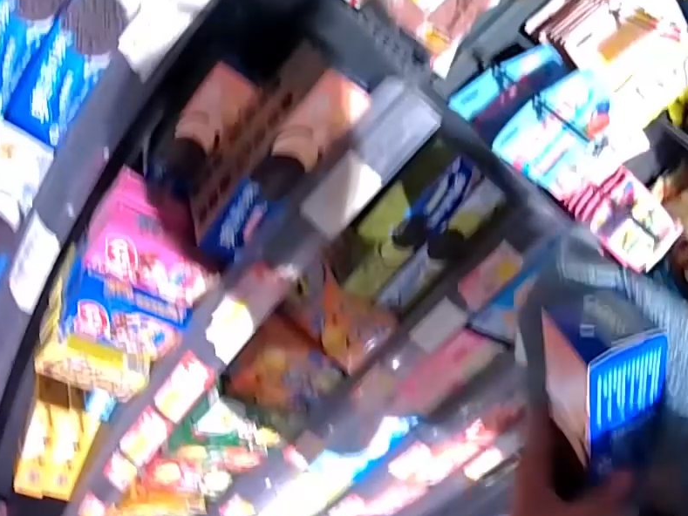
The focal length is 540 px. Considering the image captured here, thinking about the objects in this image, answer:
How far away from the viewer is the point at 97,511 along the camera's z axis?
0.727 m

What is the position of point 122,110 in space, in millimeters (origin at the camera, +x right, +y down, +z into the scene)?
(-171, -103, 369)

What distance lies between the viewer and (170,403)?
1.992 feet

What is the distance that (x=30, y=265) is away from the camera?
17.02 inches

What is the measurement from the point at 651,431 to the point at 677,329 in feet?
0.237

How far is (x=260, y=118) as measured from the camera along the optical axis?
51.0 centimetres

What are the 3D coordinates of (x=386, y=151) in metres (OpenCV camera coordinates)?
(0.036, -0.093, 0.463)

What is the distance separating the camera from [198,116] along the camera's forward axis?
0.544 m

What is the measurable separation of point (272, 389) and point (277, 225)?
28.3 cm

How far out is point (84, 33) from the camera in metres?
0.344

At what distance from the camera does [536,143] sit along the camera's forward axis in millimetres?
759

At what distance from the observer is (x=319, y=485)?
946mm

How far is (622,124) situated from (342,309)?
1.813ft

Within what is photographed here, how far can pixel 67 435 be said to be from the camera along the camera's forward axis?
73.7cm

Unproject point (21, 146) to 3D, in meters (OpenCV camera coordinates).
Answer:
(-0.273, -0.081, 0.379)
